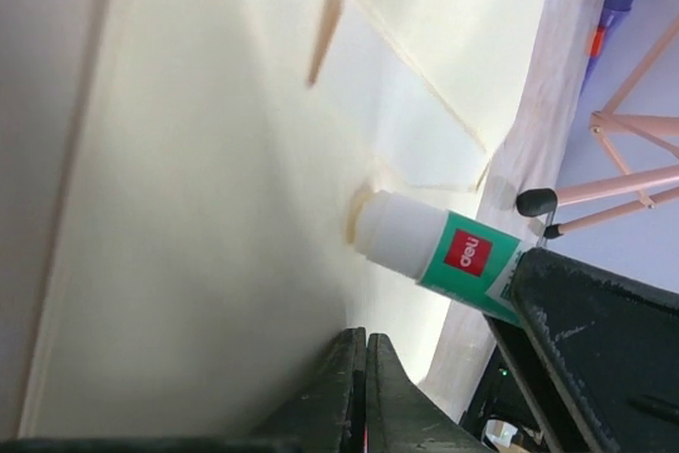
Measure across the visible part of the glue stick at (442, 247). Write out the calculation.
True span ≈ 1.9 cm
Endpoints: (427, 287), (456, 214)
Span in the image = √((456 - 427)² + (287 - 214)²) = 79 px
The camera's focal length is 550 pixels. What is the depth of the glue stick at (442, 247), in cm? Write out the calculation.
Depth = focal length · true span / span in the image = 550 · 1.9 / 79 = 13.2 cm
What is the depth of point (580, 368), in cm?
11.4
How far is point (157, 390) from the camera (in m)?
0.085
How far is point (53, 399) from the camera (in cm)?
6.7
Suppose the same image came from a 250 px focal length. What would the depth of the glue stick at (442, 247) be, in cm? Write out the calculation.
Depth = focal length · true span / span in the image = 250 · 1.9 / 79 = 6.0 cm
